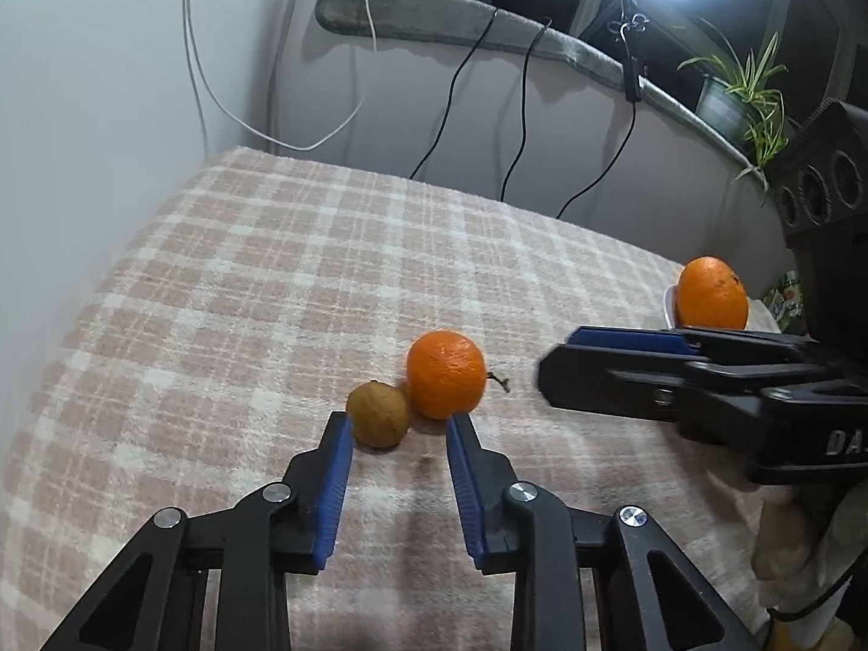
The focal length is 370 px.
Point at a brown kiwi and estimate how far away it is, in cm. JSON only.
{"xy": [377, 414], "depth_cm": 13.2}
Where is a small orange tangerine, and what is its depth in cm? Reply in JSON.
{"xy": [446, 374], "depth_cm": 14.0}
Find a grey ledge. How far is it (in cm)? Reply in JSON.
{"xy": [467, 17], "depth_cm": 32.0}
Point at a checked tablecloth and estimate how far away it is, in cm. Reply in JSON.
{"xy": [263, 301], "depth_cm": 18.1}
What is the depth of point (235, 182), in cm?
25.0
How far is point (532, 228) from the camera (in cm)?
30.6
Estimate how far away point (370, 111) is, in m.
0.420
